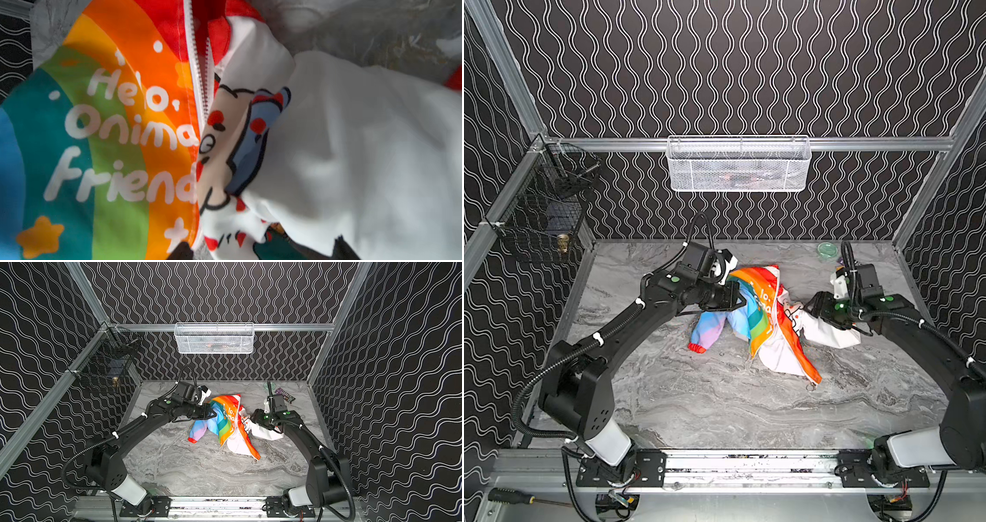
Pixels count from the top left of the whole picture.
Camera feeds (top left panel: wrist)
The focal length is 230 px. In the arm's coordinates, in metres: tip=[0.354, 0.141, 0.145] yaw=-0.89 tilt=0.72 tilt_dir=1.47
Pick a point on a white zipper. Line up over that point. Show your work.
White zipper: pixel (198, 78)
Where the gripper would land: (338, 183)
Gap right in the image ~ -0.089 m
Gap up in the image ~ 0.085 m
Image right, in the arm's axes = (cos(yaw), sin(yaw)) = (cos(-0.89), sin(-0.89)) = (0.629, -0.777)
Image up, in the arm's axes = (-sin(yaw), cos(yaw)) = (0.777, 0.629)
Move = gap right * image right + gap up * image up = -0.089 * (0.629, -0.777) + 0.085 * (0.777, 0.629) = (0.010, 0.123) m
Goal = tip + move = (0.354, 0.141) + (0.010, 0.123) = (0.364, 0.264) m
Length of the move = sqrt(0.010**2 + 0.123**2) = 0.123 m
Lined up to begin with (within 0.02 m)? 0.123 >= 0.02, so no
